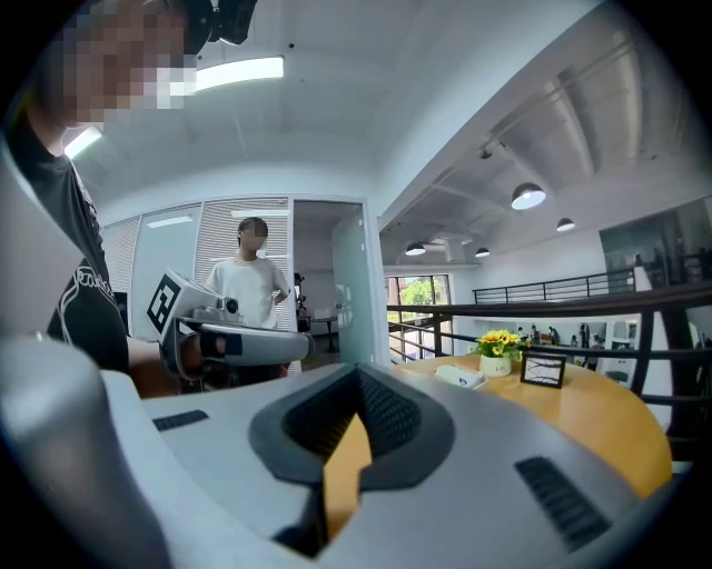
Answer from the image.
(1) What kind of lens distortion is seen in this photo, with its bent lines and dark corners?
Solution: Fisheye (wide-angle) distortion
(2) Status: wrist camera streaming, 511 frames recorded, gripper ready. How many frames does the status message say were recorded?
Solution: The status message says 511 frames were recorded.
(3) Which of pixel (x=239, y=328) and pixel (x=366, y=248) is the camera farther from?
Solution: pixel (x=366, y=248)
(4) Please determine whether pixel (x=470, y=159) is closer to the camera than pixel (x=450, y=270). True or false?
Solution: true
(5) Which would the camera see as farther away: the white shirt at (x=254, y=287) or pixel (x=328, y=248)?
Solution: pixel (x=328, y=248)
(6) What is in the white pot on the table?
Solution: Yellow flowers with green leaves
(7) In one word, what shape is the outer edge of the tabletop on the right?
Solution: Round
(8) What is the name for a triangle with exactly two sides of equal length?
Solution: An isosceles triangle
